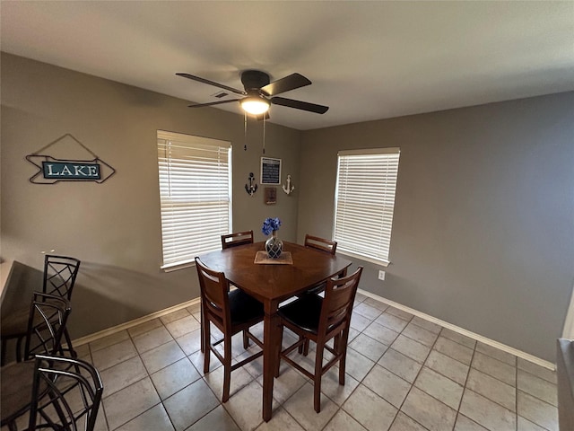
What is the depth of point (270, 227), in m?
2.105
